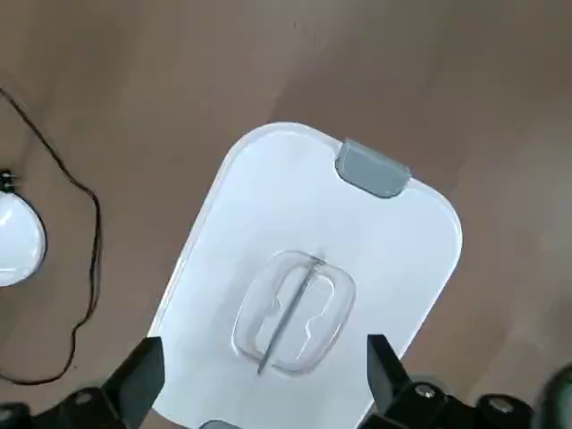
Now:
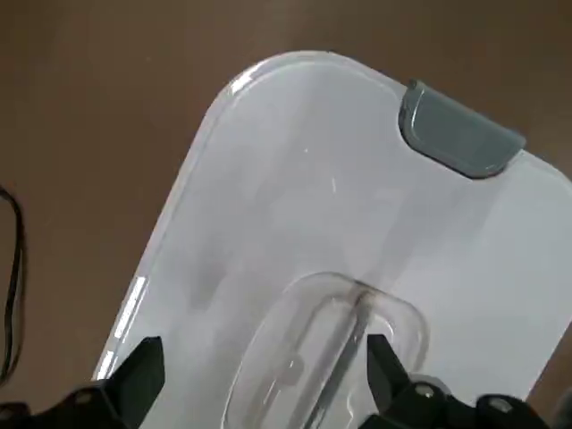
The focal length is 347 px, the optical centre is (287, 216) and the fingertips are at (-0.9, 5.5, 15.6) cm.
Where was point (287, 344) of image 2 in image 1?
[270, 292]
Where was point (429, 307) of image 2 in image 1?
[356, 273]
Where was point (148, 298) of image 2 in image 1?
[187, 272]
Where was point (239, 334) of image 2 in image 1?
[241, 288]
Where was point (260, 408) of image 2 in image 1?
[254, 329]
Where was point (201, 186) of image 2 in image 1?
[220, 205]
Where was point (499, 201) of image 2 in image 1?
[397, 211]
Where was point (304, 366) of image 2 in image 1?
[280, 305]
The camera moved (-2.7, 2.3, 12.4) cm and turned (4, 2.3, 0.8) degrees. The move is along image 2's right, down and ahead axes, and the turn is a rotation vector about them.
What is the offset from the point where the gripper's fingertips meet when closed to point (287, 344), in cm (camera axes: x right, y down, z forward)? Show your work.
Match in image 1: (270, 292)
Lens distortion: small
Without the rotation = (270, 292) rotated by (-4, -2.3, -0.8) degrees = (257, 318)
Shift in x = 257 − 287 = -30 px
Pixels from centre = 257 − 287 = -30 px
Depth = (focal length × move right − pixels from centre × move ahead) ÷ shift = (347 × (-2.7) − (-30) × 12.4) ÷ (-30) = (-936.9 − (-372)) ÷ (-30) = -564.9 ÷ (-30) = 18.8 cm
Right of the camera = (x − centre x) × depth ÷ focal length = (287 − 287) × 18.8 ÷ 347 = 0.0 cm
Down from the camera = (y − centre y) × depth ÷ focal length = (344 − 216) × 18.8 ÷ 347 = 6.9 cm
Offset = (right, down, depth) − fingertips = (0.0, 6.9, 18.8) − (-0.9, 5.5, 15.6) = (0.9, 1.4, 3.2) cm
Between the fingers? no
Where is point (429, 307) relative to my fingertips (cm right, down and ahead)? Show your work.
Match in image 1: (356, 273)
Lens distortion: small
Without the rotation = (356, 273) rotated by (-4, -2.3, -0.8) degrees = (343, 297)
Shift in x = 343 − 429 = -86 px
Pixels from centre = 343 − 287 = 56 px
Depth = (focal length × move right − pixels from centre × move ahead) ÷ shift = (347 × (-2.7) − 56 × 12.4) ÷ (-86) = (-936.9 − 694.4) ÷ (-86) = -1631.3 ÷ (-86) = 19.0 cm
Right of the camera = (x − centre x) × depth ÷ focal length = (429 − 287) × 19.0 ÷ 347 = 7.8 cm
Down from the camera = (y − centre y) × depth ÷ focal length = (307 − 216) × 19.0 ÷ 347 = 5.0 cm
Offset = (right, down, depth) − fingertips = (7.8, 5.0, 19.0) − (-0.9, 5.5, 15.6) = (8.7, -0.5, 3.4) cm
Between the fingers? no
